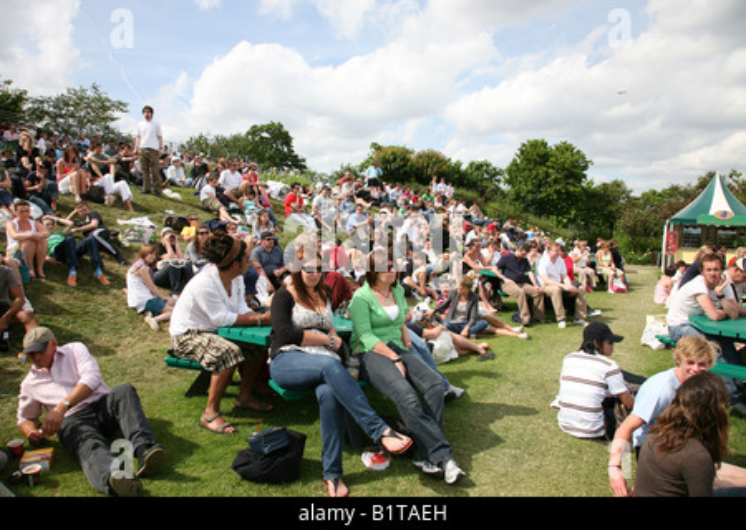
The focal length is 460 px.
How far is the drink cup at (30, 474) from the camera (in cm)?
340.4
